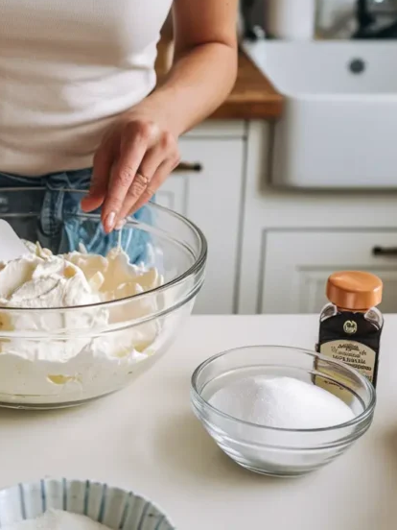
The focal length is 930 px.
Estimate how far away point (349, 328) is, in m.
0.843
